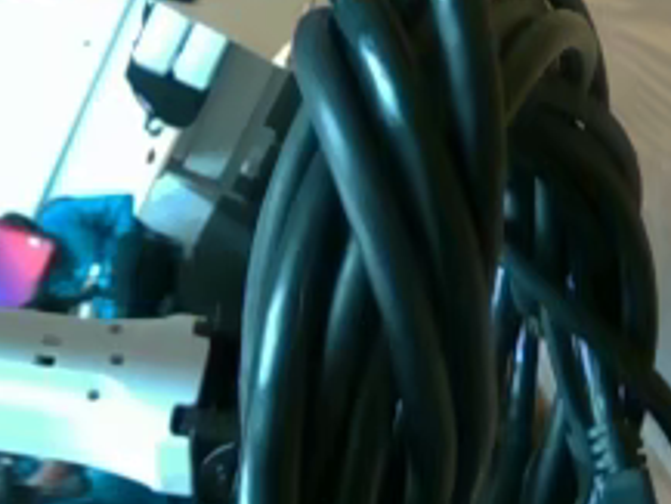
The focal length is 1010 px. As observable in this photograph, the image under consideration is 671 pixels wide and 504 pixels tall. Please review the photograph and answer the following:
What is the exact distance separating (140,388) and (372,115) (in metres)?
0.35

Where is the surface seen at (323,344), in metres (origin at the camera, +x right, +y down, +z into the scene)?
(-0.001, 0.007, 0.082)

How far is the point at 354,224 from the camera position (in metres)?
0.08

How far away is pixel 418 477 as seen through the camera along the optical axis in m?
0.08

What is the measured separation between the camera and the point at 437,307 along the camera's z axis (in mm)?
81

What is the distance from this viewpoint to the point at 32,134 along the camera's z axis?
3.58 metres

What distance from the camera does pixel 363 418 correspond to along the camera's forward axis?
0.08 metres

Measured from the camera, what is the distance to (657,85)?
0.52 metres

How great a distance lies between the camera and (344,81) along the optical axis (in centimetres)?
8.0

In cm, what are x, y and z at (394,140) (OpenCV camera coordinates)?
(0.5, -0.9, 7.9)

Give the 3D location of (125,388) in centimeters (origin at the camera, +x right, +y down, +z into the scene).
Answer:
(-8.6, 5.6, 41.6)

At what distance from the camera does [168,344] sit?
432 mm

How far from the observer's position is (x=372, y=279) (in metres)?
0.08
